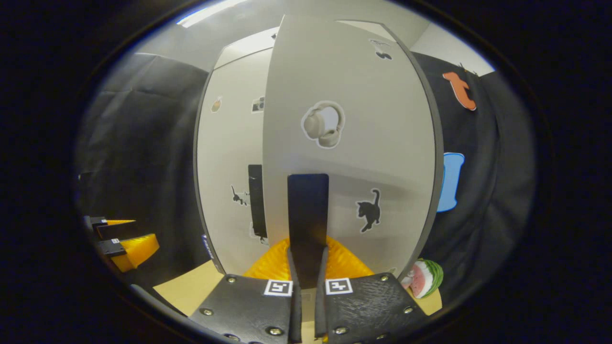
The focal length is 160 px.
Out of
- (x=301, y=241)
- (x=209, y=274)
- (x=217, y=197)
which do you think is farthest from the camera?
(x=209, y=274)

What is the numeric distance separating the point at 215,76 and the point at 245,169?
323mm

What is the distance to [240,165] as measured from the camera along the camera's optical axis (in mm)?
270

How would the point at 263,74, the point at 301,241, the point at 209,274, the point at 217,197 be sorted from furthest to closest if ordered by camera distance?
1. the point at 209,274
2. the point at 217,197
3. the point at 263,74
4. the point at 301,241

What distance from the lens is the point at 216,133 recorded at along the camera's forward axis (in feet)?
0.91

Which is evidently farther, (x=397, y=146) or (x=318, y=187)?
(x=397, y=146)

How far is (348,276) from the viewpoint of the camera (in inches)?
2.87

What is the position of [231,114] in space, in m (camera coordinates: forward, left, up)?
(0.263, 0.156, 0.142)

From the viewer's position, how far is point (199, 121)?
0.963 ft

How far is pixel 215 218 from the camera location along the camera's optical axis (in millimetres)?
312

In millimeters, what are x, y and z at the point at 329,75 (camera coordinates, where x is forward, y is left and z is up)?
(125, -23, 118)

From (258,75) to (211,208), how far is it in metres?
0.36

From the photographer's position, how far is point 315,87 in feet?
0.41

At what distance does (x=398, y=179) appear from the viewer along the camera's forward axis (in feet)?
0.52

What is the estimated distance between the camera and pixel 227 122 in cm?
26.7

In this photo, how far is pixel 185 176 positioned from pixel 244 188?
0.62 m

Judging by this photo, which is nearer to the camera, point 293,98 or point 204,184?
point 293,98

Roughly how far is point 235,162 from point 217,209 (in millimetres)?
142

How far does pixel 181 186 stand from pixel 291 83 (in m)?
0.81

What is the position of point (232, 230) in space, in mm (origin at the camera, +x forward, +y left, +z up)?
(303, 173, -142)

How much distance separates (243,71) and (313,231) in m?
0.38

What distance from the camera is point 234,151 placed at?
0.27m

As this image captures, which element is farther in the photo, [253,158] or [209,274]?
[209,274]
